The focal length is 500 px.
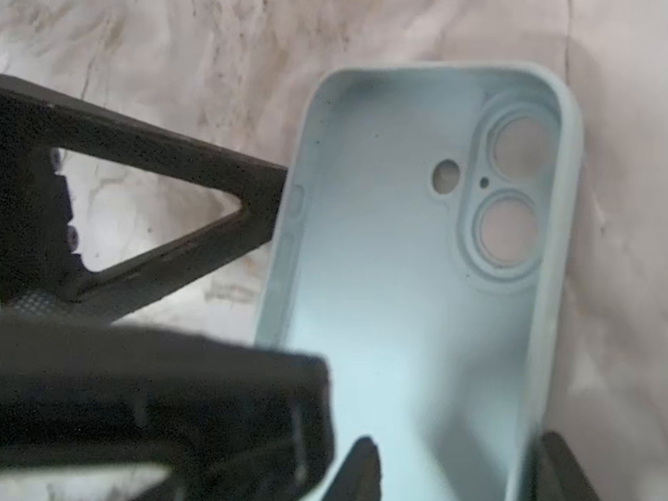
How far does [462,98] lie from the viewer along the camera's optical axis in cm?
11.3

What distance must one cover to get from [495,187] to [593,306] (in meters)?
0.032

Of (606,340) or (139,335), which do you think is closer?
(139,335)

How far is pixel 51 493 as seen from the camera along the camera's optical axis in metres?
0.204

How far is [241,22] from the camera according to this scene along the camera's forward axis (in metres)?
0.174

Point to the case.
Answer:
[411, 291]

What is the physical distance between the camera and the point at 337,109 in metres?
0.139

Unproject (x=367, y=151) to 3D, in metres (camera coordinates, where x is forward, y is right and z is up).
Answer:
(0.131, 0.009, 0.024)

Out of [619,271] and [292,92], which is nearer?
[619,271]

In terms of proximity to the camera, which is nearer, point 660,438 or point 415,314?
point 660,438

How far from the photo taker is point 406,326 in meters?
0.118

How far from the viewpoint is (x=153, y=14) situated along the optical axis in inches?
8.23

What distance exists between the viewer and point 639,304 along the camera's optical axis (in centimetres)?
8.7

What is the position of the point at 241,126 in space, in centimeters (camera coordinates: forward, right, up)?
(16.7, -2.8, 3.7)

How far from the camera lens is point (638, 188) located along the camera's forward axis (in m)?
0.088

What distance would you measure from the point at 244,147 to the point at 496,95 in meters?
0.085

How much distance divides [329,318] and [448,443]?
4.1 centimetres
